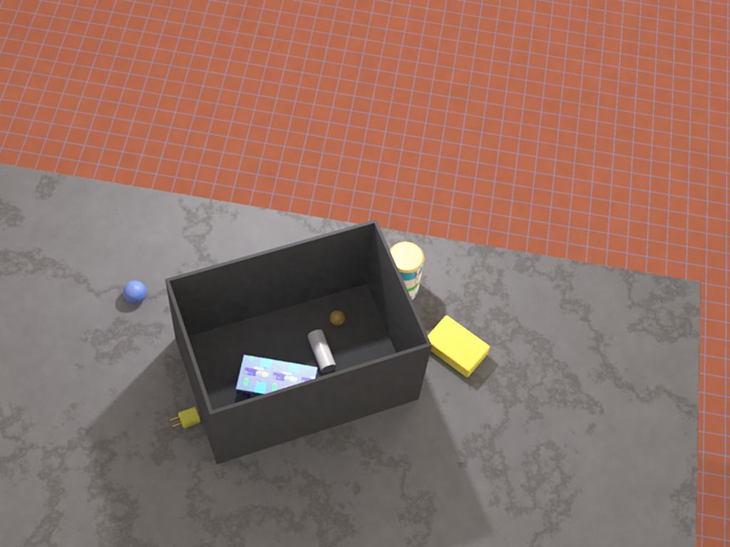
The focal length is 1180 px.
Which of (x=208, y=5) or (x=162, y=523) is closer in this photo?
(x=162, y=523)

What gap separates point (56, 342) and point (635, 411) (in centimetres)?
106.2

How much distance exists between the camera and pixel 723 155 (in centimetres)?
340.7

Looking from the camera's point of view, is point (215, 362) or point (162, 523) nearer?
point (162, 523)

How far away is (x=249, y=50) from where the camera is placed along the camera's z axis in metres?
3.495

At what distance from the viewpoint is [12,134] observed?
10.802ft

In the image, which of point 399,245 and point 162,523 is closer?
point 162,523

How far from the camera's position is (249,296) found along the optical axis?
212.6 centimetres

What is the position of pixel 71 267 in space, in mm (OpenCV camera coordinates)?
(-554, -11, 2233)

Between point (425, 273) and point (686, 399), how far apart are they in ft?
1.764

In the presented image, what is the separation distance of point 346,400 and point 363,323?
228mm

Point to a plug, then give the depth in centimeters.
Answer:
(187, 417), 207.4 centimeters

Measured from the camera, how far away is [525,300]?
7.405 ft

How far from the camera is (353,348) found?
7.151 feet

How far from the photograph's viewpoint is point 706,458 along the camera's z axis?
9.620ft

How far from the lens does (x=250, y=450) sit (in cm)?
205.6

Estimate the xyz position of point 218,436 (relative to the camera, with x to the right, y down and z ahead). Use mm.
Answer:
(-242, 270, 1953)

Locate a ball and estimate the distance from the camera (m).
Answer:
(135, 292), 2.169 m

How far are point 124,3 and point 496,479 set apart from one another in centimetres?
212.2
